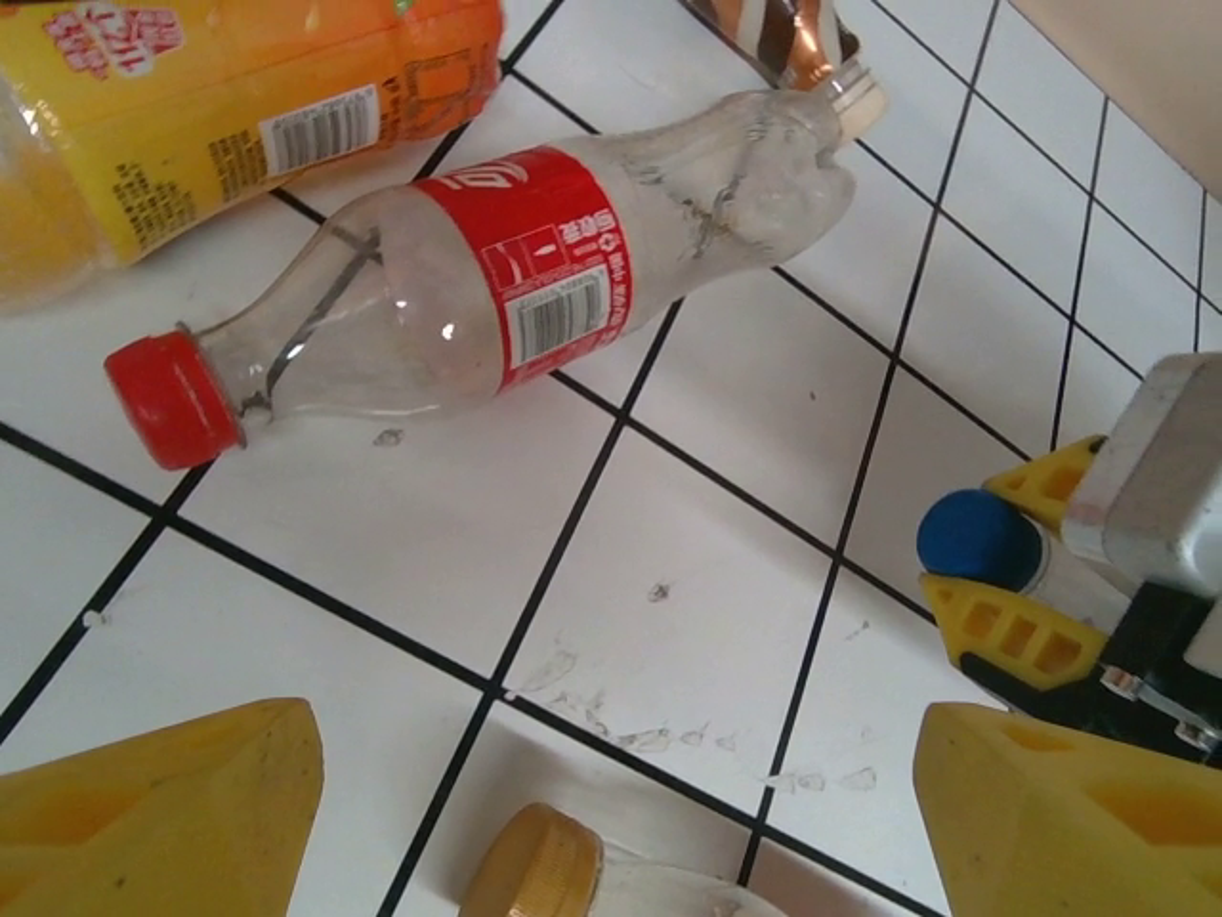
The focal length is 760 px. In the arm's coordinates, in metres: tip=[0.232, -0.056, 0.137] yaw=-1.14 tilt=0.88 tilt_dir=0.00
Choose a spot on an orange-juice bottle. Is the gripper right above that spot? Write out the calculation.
Orange-juice bottle: at (149, 115)
Going straight down, the gripper lands at: (399, 722)
Gap right in the picture: about -0.078 m
Gap up in the picture: about 0.128 m
Picture right, in the arm's axes = (cos(yaw), sin(yaw)) = (cos(-1.14), sin(-1.14)) = (0.418, -0.909)
Picture up, in the arm's axes = (-sin(yaw), cos(yaw)) = (0.909, 0.418)
Move = gap right * picture right + gap up * picture up = -0.078 * (0.418, -0.909) + 0.128 * (0.909, 0.418) = (0.084, 0.124) m
Target = tip + move = (0.232, -0.056) + (0.084, 0.124) = (0.316, 0.068) m
Distance to move = sqrt(0.084^2 + 0.124^2) = 0.150 m
Lined up (within 0.02 m)? 0.150 >= 0.02, so no
